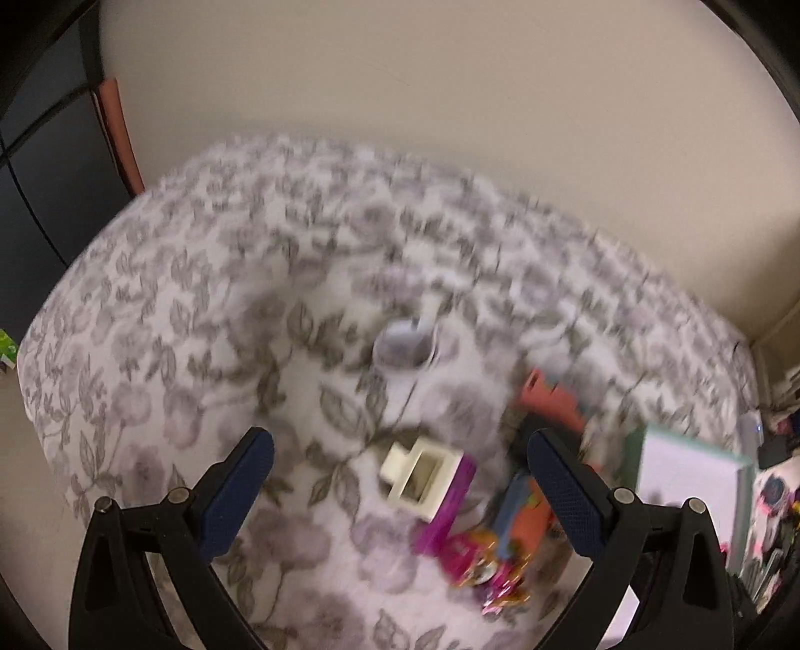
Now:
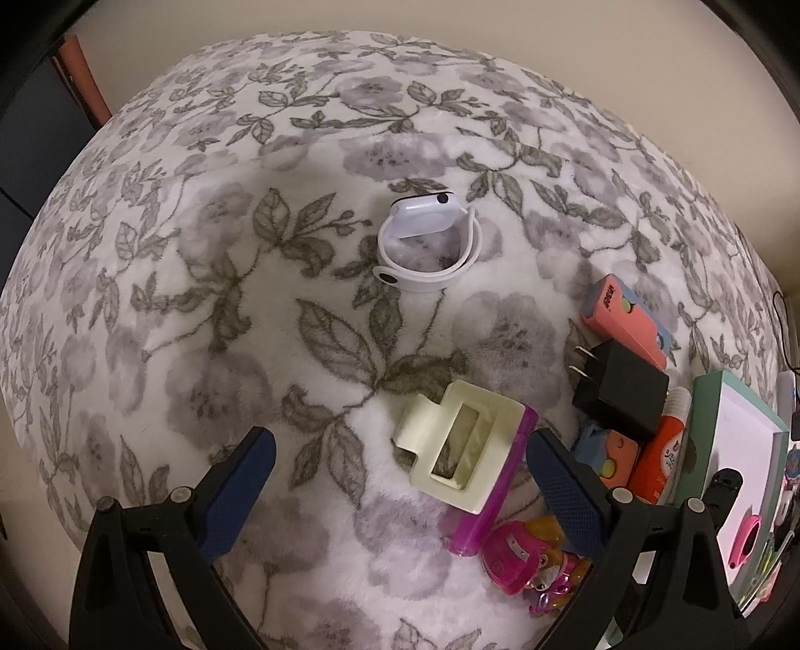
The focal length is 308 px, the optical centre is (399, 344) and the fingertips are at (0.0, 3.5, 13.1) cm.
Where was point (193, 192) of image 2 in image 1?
[238, 294]
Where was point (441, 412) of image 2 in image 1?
[409, 457]
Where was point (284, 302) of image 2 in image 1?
[309, 386]
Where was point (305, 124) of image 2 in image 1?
[322, 248]
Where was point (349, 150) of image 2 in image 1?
[354, 278]
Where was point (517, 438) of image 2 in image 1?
[461, 477]
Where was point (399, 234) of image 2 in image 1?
[387, 345]
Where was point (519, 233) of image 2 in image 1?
[472, 339]
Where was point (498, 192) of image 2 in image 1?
[459, 310]
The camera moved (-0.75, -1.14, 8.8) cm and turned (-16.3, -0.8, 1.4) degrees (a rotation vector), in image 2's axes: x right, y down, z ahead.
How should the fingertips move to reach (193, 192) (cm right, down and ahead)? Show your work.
Same point in image 1: (238, 294)
Lens distortion: too large to triangulate
Depth ≈ 17.9 cm
Right of the camera ≈ -16.0 cm
Down from the camera ≈ -11.8 cm
From the fingertips = (right, down, depth) − fingertips = (-16.0, -11.8, 17.9) − (0.0, 3.5, 13.1) = (-16.0, -15.3, 4.8) cm
Would the fingertips close on that exact spot? no
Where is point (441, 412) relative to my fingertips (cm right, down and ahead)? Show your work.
Same point in image 1: (409, 457)
Lens distortion: too large to triangulate
Depth ≈ 12.9 cm
Right of the camera = (x − centre x) × depth / focal length = (441 − 399) × 12.9 / 308 = 1.8 cm
Down from the camera = (y − centre y) × depth / focal length = (412 − 344) × 12.9 / 308 = 2.8 cm
From the fingertips = (right, down, depth) − fingertips = (1.8, 2.8, 12.9) − (0.0, 3.5, 13.1) = (1.8, -0.7, -0.2) cm
Would the fingertips close on that exact spot? yes
